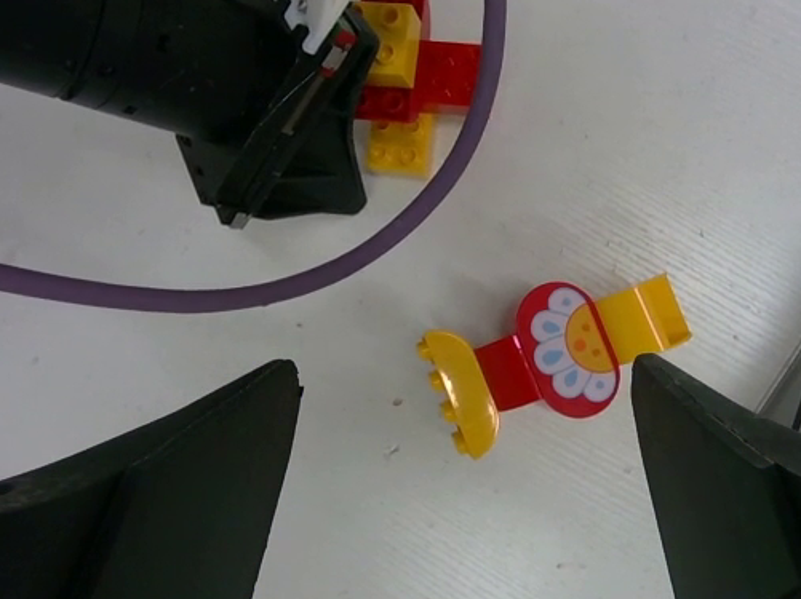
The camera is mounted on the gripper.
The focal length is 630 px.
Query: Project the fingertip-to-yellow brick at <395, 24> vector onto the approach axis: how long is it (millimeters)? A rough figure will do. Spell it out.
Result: One hundred eighty millimetres.
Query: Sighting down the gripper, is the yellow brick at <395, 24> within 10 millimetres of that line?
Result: No.
